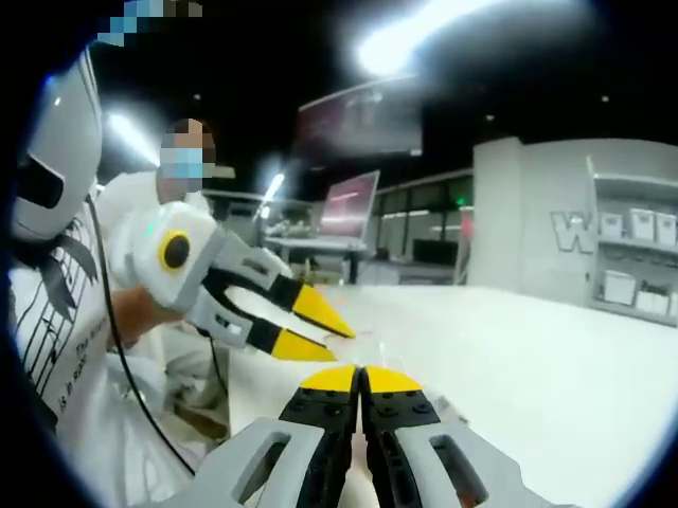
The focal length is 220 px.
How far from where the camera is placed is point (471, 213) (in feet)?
8.86

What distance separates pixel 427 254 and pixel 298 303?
3632 millimetres

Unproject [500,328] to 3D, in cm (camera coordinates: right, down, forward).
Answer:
(30.8, 13.9, 38.8)

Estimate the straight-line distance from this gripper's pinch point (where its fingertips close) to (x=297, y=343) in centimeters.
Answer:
5.6

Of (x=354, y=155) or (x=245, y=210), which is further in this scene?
(x=245, y=210)

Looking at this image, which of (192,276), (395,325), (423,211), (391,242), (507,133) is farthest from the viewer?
(391,242)

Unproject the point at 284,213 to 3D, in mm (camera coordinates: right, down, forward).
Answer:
(-1582, -1116, 4796)

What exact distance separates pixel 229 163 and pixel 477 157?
4697 mm

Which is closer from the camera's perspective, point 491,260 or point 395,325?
point 395,325

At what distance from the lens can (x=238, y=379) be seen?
0.539 feet

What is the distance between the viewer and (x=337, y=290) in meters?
0.63

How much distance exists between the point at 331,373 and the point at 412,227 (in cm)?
439.1

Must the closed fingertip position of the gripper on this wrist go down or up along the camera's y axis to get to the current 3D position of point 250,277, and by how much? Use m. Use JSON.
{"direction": "up", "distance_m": 0.044}

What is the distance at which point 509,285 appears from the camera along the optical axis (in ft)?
7.23

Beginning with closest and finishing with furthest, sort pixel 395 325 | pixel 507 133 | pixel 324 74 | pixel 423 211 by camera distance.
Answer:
pixel 395 325
pixel 324 74
pixel 507 133
pixel 423 211

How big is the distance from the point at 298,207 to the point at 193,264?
5.02 meters

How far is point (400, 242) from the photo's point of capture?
4.47 metres

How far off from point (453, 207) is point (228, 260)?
155.42 inches

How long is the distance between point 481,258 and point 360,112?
2473 millimetres

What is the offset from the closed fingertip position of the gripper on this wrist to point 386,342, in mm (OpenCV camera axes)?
(34, 60, 180)

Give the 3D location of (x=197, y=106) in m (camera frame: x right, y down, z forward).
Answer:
(-2.327, -2.319, 2.072)

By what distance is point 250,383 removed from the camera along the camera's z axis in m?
0.16

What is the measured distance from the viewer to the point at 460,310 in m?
0.53

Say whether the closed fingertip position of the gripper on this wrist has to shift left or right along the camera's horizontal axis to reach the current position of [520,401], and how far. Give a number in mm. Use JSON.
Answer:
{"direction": "right", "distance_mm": 157}

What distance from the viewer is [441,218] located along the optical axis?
3752 mm

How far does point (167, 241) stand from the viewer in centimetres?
11.0
